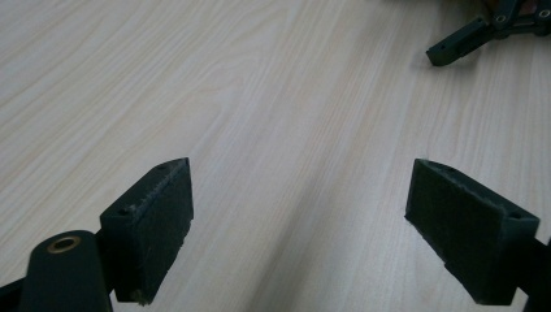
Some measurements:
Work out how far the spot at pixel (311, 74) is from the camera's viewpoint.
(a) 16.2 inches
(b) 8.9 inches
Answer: b
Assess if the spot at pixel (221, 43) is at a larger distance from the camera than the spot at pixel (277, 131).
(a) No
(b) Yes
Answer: b
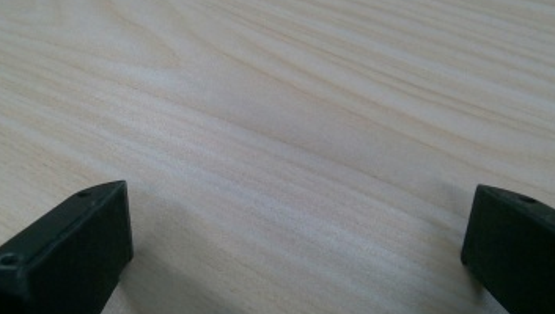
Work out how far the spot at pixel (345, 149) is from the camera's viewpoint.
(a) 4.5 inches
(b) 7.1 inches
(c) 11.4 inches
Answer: a
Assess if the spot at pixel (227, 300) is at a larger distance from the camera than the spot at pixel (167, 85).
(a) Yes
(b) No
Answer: b
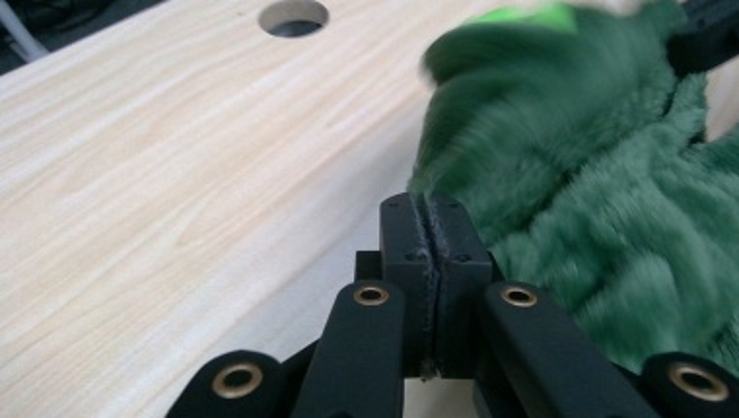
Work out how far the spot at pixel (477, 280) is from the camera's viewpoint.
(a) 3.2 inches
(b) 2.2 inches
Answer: a
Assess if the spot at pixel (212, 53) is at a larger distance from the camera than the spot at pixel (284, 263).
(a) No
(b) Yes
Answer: b
